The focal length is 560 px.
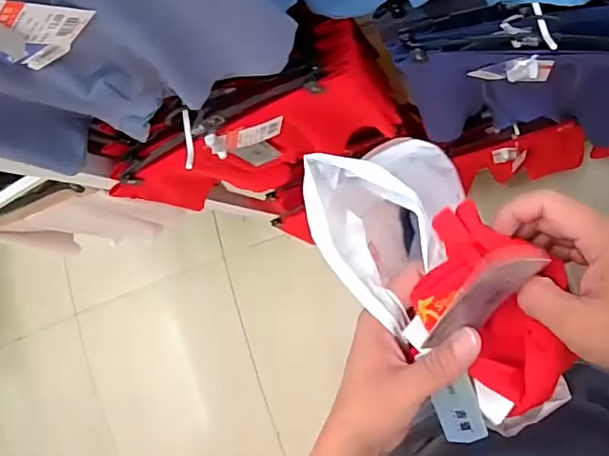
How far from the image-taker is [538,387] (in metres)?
0.30

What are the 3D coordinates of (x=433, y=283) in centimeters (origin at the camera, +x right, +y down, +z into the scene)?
(7.3, 3.2, 31.4)

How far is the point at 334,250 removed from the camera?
378mm

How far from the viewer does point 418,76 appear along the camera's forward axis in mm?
645

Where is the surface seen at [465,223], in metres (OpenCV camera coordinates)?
(0.090, -0.003, 0.308)

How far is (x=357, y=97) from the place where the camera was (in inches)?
26.29

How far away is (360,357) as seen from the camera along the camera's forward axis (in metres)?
0.34

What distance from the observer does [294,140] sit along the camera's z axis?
755 mm

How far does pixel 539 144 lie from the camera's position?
943 mm

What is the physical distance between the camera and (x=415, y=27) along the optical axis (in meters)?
0.58

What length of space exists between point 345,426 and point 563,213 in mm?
187

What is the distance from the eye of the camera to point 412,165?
1.616ft

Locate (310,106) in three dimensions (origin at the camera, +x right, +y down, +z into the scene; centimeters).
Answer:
(0.3, -14.4, 66.6)
